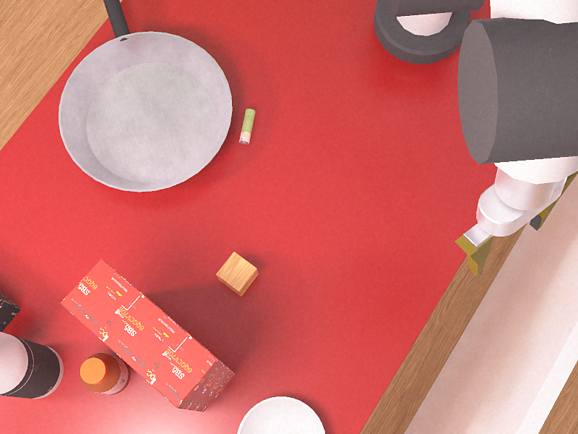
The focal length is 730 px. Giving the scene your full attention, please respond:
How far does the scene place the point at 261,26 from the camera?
1086 mm

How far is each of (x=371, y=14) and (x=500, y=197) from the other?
1.739ft

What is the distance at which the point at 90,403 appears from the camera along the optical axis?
0.938 m

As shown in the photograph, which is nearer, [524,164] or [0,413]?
[524,164]

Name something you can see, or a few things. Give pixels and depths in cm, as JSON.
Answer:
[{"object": "battery", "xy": [247, 126], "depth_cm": 102.7}, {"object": "pan", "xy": [144, 109], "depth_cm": 104.7}, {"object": "bottle", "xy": [105, 374], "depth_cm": 85.6}, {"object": "block", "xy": [237, 273], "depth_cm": 94.4}]

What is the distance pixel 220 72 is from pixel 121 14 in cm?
17.1

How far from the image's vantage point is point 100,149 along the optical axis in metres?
1.030

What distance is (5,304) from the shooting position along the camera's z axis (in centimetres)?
92.3

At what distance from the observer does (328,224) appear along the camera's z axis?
100.1cm

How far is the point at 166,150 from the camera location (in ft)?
3.376

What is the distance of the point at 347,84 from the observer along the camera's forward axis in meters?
1.058

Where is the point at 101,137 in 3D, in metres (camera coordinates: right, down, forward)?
(-0.267, -0.114, 1.036)

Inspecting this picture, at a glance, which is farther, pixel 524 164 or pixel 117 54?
pixel 117 54

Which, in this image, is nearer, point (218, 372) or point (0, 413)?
point (218, 372)

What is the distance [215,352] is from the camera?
954 mm

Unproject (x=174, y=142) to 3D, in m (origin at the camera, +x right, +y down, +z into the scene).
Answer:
(-0.163, -0.105, 1.032)

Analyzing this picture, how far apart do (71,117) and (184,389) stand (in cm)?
47.1

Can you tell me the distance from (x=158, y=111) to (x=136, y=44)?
10.2 cm
